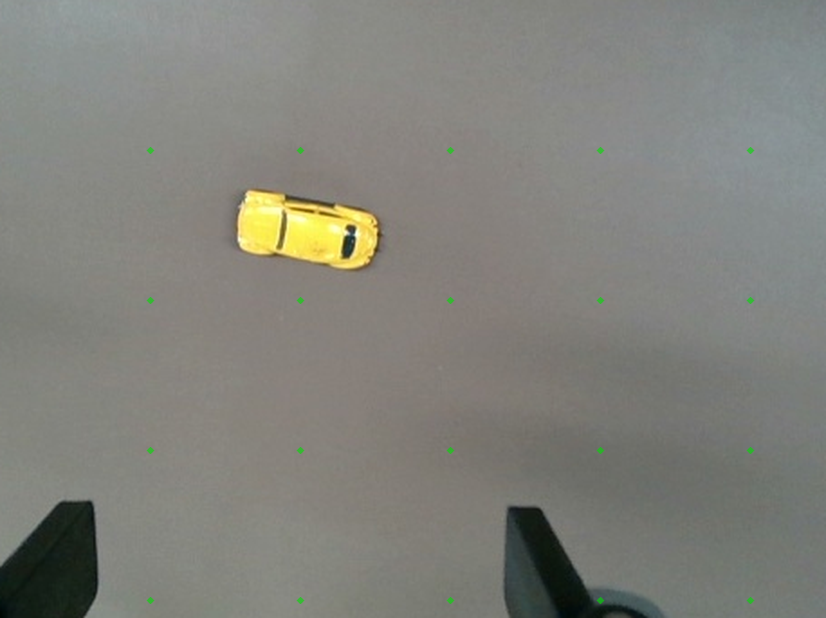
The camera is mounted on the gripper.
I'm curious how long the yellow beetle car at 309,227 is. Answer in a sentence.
The length of the yellow beetle car at 309,227 is about 109mm.
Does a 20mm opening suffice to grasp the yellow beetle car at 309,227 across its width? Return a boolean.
false
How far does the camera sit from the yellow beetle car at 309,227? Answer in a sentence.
The camera's distance to the yellow beetle car at 309,227 comes out to 506mm.
